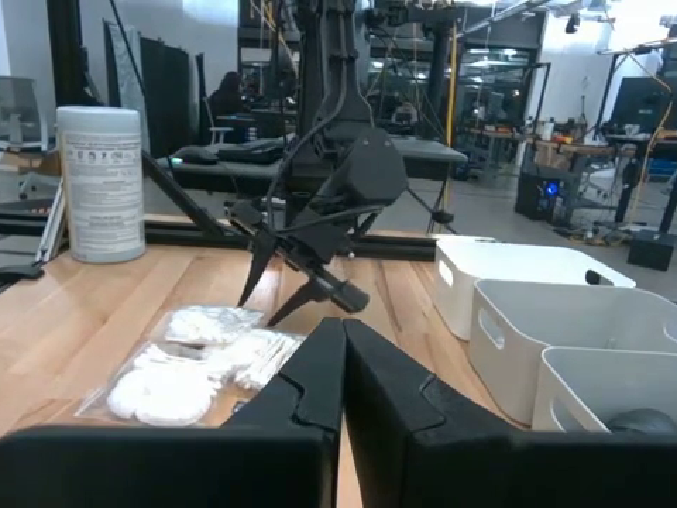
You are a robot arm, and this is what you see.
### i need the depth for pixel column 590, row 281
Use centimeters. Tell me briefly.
Seen from the camera, pixel column 590, row 281 lies at a depth of 57.0 cm.

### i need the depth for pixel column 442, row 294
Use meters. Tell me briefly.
Measured from the camera, pixel column 442, row 294 is 0.547 m away.

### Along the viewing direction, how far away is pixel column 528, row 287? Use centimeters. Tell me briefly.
Pixel column 528, row 287 sits 47.8 cm from the camera.

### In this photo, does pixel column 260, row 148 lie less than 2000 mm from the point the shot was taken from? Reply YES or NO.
YES.

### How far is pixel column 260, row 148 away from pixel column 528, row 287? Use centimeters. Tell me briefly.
The estimated distance from pixel column 528, row 287 to pixel column 260, row 148 is 90.6 cm.

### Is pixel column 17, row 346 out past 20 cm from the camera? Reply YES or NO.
YES.

